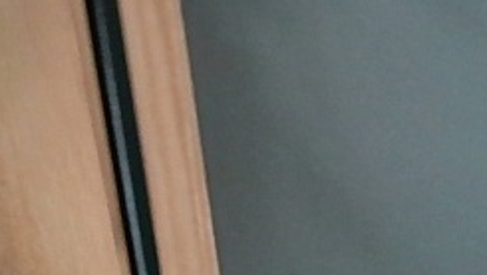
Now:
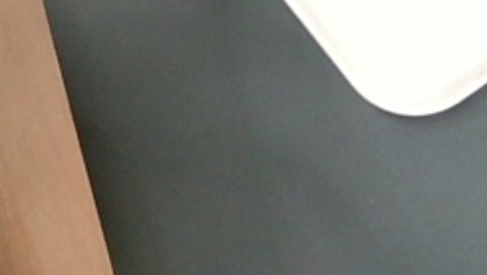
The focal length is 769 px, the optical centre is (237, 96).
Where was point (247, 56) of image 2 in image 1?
[471, 8]
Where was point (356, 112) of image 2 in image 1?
out of view
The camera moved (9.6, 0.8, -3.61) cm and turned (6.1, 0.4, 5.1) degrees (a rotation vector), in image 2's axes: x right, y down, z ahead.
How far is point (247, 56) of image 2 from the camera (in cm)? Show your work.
In image 1: (471, 8)
Lens distortion: small
Corrected for the turn = (471, 8) rotated by (-6.1, -0.4, -5.1) degrees = (458, 70)
Parallax in x = 458 - 247 = 211 px
Pixels from centre = 458 - 237 = 221 px
Depth = (focal length × move right - pixels from centre × move ahead) / parallax = (769 × 9.6 - 221 × (-3.61)) / 211 = (7382.4 - (-797.81)) / 211 = 8180.21 / 211 = 38.8 cm
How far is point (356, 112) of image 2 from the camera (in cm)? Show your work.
In image 1: out of view, so can't triangulate
Estimated depth ≈ 37.5 cm
